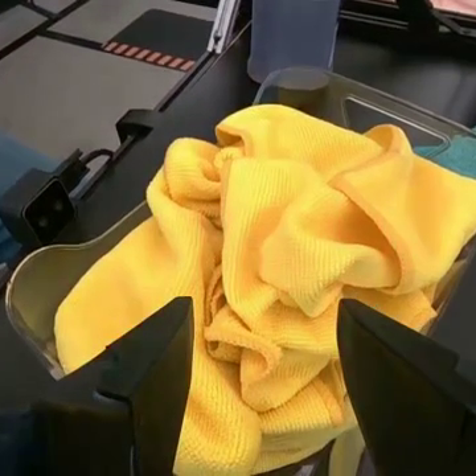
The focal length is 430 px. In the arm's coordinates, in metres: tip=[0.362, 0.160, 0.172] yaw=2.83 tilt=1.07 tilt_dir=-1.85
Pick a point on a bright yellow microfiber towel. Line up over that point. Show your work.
Bright yellow microfiber towel: pixel (308, 217)
Where the gripper would land: (264, 428)
Gap right in the image ≈ 0.020 m
Gap up in the image ≈ 0.067 m
Image right, in the arm's axes = (cos(yaw), sin(yaw)) = (cos(2.83), sin(2.83)) = (-0.952, 0.307)
Image up, in the arm's axes = (-sin(yaw), cos(yaw)) = (-0.307, -0.952)
Move = gap right * image right + gap up * image up = 0.020 * (-0.952, 0.307) + 0.067 * (-0.307, -0.952) = (-0.040, -0.058) m
Goal = tip + move = (0.362, 0.160) + (-0.040, -0.058) = (0.322, 0.102) m
Distance to move = sqrt((-0.040)^2 + (-0.058)^2) = 0.070 m
Lined up before moving (within 0.02 m)? 0.070 >= 0.02, so no
